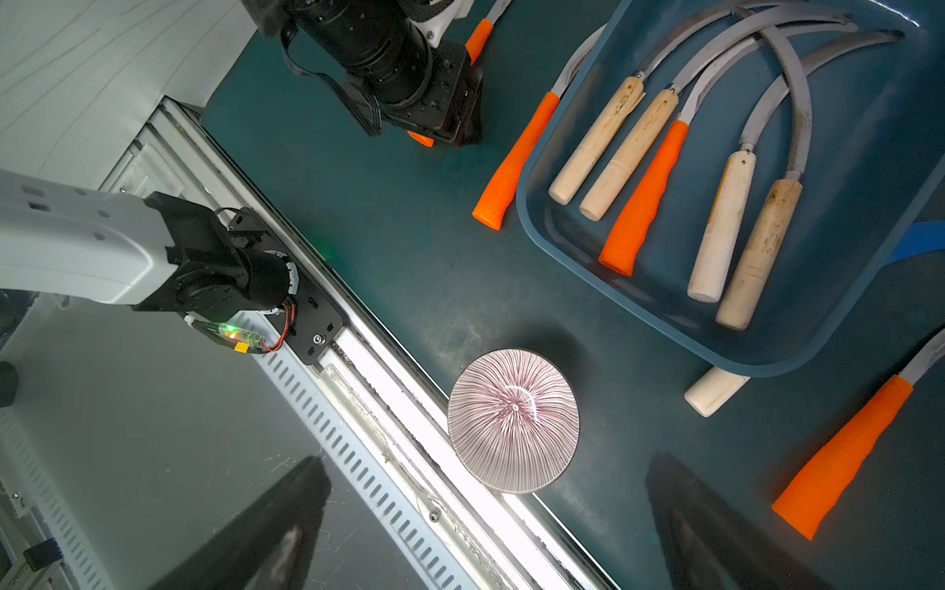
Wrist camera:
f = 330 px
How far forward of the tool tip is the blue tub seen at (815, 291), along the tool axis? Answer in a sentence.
The gripper's remaining advance to be level with the blue tub seen at (815, 291) is 0.168 meters.
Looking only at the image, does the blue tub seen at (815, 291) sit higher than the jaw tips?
Yep.
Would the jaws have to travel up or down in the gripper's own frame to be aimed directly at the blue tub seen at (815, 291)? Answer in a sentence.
In the end effector's frame, the vertical direction toward the blue tub seen at (815, 291) is down.
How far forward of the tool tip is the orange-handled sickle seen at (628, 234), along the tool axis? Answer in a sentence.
The gripper's remaining advance to be level with the orange-handled sickle seen at (628, 234) is 0.231 meters.
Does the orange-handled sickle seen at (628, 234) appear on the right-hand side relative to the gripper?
Yep.
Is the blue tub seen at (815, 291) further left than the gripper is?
Nope.
